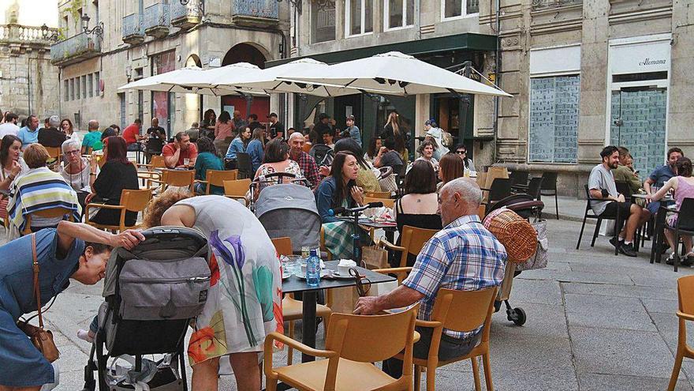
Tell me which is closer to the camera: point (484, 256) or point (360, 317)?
point (360, 317)

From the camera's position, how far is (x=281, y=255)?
5953 mm

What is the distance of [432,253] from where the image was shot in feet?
15.4

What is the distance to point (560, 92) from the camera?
18.4 metres

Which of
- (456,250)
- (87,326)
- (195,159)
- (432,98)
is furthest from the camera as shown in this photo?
(432,98)

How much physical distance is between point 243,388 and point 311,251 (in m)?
1.05

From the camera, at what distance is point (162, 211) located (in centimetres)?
426

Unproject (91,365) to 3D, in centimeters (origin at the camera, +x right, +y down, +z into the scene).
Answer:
(-141, 94, 436)

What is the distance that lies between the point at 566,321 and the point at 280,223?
9.19 ft

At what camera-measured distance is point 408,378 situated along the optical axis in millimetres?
4094

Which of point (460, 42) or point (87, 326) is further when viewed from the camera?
point (460, 42)

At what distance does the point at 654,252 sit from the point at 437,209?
185 inches

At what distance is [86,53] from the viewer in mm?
43656

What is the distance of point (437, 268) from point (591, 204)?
25.8ft

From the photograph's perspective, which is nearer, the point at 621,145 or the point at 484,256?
the point at 484,256

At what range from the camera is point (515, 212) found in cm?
662

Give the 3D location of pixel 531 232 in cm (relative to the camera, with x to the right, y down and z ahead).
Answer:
(141, 28, 600)

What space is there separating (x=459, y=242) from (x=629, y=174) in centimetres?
861

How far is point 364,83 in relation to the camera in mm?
14703

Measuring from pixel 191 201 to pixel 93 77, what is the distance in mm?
43023

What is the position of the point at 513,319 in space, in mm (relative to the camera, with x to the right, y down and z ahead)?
(1500, 1119, 7113)

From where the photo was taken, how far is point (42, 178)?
7.18m

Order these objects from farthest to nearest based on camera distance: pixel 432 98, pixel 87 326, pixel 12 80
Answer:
pixel 12 80 > pixel 432 98 > pixel 87 326
